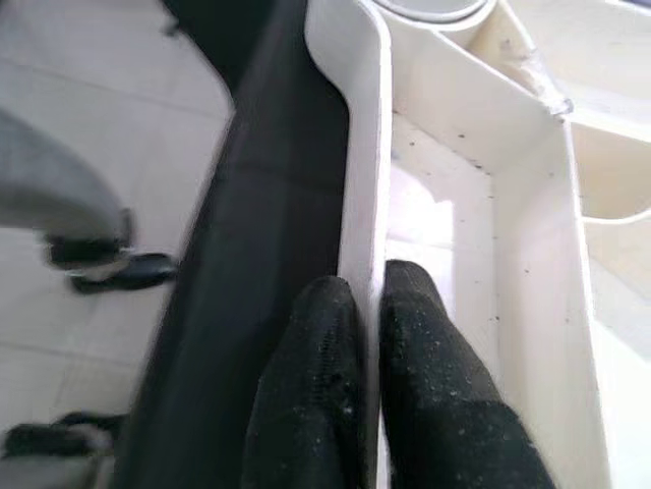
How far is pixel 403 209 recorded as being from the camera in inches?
6.38

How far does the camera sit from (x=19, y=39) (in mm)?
868

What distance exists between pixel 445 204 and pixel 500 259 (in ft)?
0.102

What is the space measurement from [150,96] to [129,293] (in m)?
0.418

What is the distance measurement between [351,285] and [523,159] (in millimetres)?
105

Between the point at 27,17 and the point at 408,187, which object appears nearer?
the point at 408,187

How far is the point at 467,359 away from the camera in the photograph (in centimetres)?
6.3

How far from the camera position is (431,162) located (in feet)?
0.567

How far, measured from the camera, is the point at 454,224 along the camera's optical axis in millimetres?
166

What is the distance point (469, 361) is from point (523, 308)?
0.098 metres

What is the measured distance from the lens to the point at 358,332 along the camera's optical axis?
0.079 meters

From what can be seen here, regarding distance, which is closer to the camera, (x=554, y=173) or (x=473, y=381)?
(x=473, y=381)

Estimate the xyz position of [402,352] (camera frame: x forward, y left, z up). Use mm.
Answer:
(65, -12, -18)

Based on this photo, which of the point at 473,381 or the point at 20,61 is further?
the point at 20,61

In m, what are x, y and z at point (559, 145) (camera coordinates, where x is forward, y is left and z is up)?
(0.148, -0.085, 0.034)

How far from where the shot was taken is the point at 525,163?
16.2 cm

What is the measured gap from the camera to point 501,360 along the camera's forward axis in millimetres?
152

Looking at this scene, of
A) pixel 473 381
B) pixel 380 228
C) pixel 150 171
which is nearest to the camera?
pixel 473 381

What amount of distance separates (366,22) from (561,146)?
8.3cm

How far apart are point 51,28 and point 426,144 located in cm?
102.8

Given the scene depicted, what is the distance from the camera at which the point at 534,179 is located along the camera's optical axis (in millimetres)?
158

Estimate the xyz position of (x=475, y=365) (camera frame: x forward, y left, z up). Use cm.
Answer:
(6.3, -2.3, -1.9)

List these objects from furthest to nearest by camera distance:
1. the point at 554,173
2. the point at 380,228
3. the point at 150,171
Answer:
1. the point at 150,171
2. the point at 554,173
3. the point at 380,228
